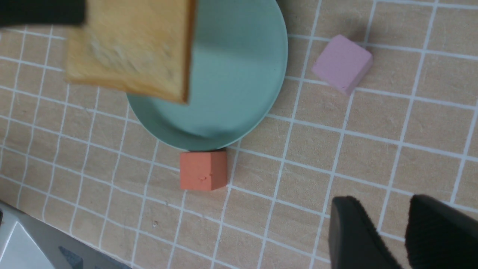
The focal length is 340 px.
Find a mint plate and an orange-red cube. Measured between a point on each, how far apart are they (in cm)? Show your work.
Mint plate: pixel (239, 74), depth ≈ 34.2 cm
Orange-red cube: pixel (203, 169), depth ≈ 31.9 cm
Offset in the image plane ≈ 10.0 cm
Depth offset = 34.2 - 31.9 = 2.3 cm
Straight-line distance = sqrt(offset in the image plane^2 + depth offset^2) = sqrt(10.0^2 + 2.3^2) = 10.3 cm
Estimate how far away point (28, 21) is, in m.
0.263
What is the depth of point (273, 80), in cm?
32.7
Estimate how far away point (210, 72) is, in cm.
35.4
